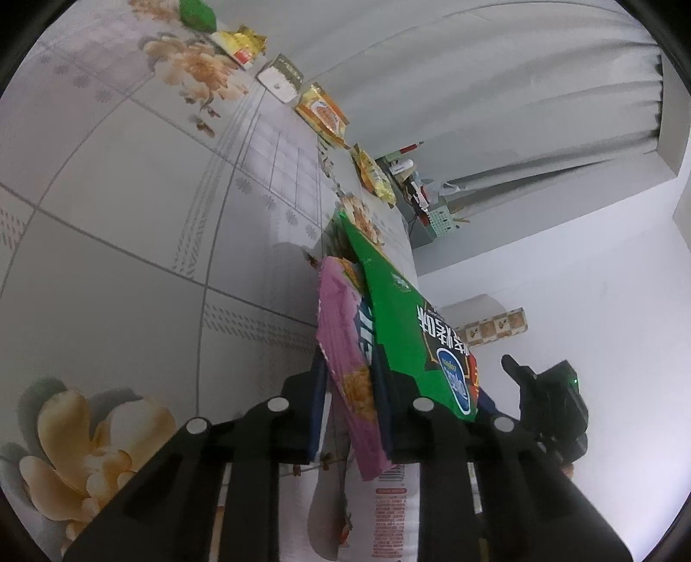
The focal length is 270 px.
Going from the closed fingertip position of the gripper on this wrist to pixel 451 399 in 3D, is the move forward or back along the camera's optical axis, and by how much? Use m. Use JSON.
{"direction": "forward", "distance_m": 0.024}

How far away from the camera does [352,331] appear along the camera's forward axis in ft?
0.40

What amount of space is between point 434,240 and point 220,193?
147.9 centimetres

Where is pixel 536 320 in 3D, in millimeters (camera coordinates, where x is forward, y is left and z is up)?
(1484, -1319, -196)

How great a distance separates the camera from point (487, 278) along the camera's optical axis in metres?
1.55

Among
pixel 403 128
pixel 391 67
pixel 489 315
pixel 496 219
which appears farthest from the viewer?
pixel 489 315

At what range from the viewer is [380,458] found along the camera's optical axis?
0.09 meters

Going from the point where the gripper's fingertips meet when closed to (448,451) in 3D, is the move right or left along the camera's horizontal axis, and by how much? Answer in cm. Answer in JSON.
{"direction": "right", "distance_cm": 2.7}

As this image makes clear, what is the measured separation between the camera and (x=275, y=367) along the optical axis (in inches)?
5.69

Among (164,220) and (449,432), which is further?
(164,220)

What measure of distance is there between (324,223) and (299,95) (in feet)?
0.77

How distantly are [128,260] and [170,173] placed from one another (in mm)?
60

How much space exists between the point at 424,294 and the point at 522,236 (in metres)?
0.74

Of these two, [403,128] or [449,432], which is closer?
[449,432]

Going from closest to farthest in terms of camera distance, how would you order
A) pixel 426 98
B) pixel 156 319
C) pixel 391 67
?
pixel 156 319, pixel 391 67, pixel 426 98

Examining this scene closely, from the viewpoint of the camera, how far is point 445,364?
17.6 cm

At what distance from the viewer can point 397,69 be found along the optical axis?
65.8 cm

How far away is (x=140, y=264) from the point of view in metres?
0.09

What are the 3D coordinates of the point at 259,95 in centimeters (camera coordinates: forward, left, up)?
(21.9, 9.3, 21.4)

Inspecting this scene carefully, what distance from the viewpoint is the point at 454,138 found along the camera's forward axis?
1043 mm

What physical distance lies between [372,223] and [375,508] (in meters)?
0.34

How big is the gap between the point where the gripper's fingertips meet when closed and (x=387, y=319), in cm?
3.6

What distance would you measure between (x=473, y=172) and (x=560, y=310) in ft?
3.67

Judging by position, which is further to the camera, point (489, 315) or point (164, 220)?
point (489, 315)

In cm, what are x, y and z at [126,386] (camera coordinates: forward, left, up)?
(7.2, 8.5, -3.6)

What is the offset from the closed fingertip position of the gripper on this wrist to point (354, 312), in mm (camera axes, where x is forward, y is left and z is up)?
(1, -5, 25)

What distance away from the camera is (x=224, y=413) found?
0.11m
